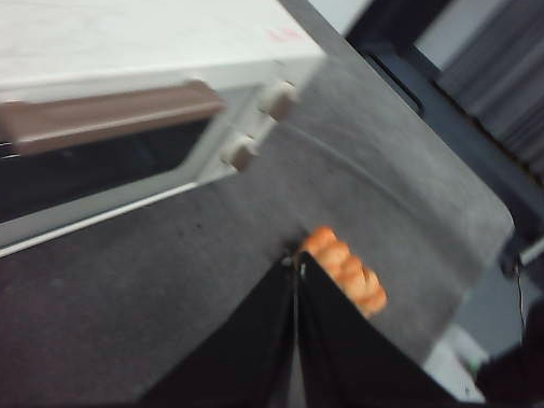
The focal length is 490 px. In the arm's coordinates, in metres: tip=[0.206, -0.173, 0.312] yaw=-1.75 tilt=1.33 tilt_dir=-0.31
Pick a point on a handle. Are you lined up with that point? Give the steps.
Handle: pixel (37, 127)
Going straight down, the gripper lands: below the picture
Offset right in the picture ~ -0.093 m
Offset up in the picture ~ 0.112 m
Picture right, in the arm's axes = (cos(yaw), sin(yaw)) = (cos(-1.75), sin(-1.75)) = (-0.178, -0.984)
Picture up, in the arm's axes = (-sin(yaw), cos(yaw)) = (0.984, -0.178)
Move = offset right * picture right + offset up * picture up = -0.093 * (-0.178, -0.984) + 0.112 * (0.984, -0.178) = (0.127, 0.072) m
Target = tip + move = (0.206, -0.173) + (0.127, 0.072) = (0.333, -0.101) m
Distance to move = sqrt(0.127**2 + 0.072**2) = 0.146 m
Lined up (within 0.02 m)? 0.146 >= 0.02, so no
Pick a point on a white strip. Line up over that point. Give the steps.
White strip: pixel (52, 235)
Going straight down, the gripper lands: below the picture
Offset right in the picture ~ -0.082 m
Offset up in the picture ~ 0.183 m
Picture right, in the arm's axes = (cos(yaw), sin(yaw)) = (cos(-1.75), sin(-1.75)) = (-0.178, -0.984)
Picture up, in the arm's axes = (-sin(yaw), cos(yaw)) = (0.984, -0.178)
Move = offset right * picture right + offset up * picture up = -0.082 * (-0.178, -0.984) + 0.183 * (0.984, -0.178) = (0.195, 0.048) m
Target = tip + move = (0.206, -0.173) + (0.195, 0.048) = (0.401, -0.125) m
Distance to move = sqrt(0.195**2 + 0.048**2) = 0.201 m
Lined up before moving (within 0.02 m)? 0.201 >= 0.02, so no
